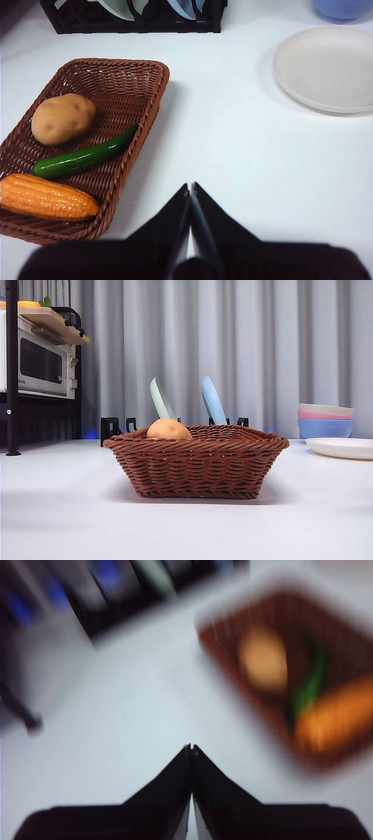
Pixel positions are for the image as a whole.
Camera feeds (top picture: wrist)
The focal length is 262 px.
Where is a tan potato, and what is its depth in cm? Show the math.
Pixel: (63, 118)
Edge pixels: (55, 97), (71, 139)
Apparent size = sqrt((71 - 55)**2 + (139 - 97)**2) = 45 px
Real size ~ 6.1 cm
Depth = focal length * real size / apparent size = 262 * 6.1 / 45 = 35.5 cm
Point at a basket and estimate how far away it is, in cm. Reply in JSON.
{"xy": [149, 113], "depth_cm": 34.8}
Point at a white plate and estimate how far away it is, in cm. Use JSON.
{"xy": [326, 66], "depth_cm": 43.7}
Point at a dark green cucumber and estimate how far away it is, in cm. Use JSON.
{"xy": [82, 158], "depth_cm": 34.2}
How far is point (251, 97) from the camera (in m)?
0.43
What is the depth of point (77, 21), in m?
0.61
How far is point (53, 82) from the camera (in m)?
0.41
